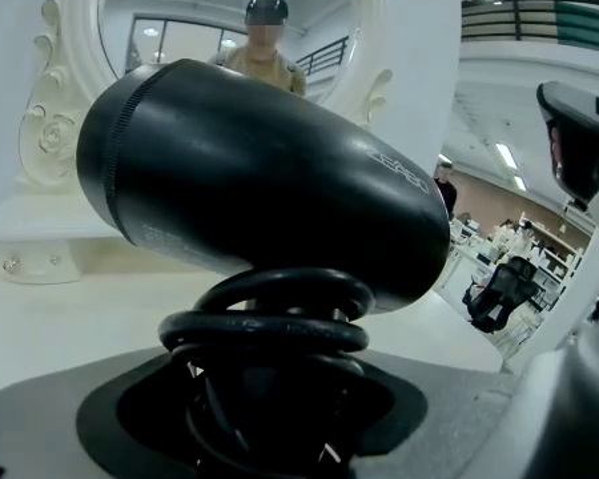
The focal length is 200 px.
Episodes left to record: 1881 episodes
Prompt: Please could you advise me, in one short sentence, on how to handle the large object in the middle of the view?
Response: Grip it gently around the body and take care not to snag or pull the coiled cord.

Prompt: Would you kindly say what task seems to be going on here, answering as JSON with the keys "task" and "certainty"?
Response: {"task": "handling or putting away a hair dryer at a dressing table", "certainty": "moderate"}

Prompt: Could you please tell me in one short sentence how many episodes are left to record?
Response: There are 1881 episodes left to record.

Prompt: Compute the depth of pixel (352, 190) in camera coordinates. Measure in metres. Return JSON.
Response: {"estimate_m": 0.073}

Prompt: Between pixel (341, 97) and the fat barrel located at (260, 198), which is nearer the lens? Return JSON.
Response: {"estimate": "fat barrel located at (260, 198)"}

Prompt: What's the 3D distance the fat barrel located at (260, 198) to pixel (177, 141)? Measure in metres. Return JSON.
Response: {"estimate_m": 0.034}

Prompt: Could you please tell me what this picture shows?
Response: A black hair dryer with its cord coiled around the handle is seen up close in front of a white, ornately framed mirror, with a person reflected in it and a bright room behind.

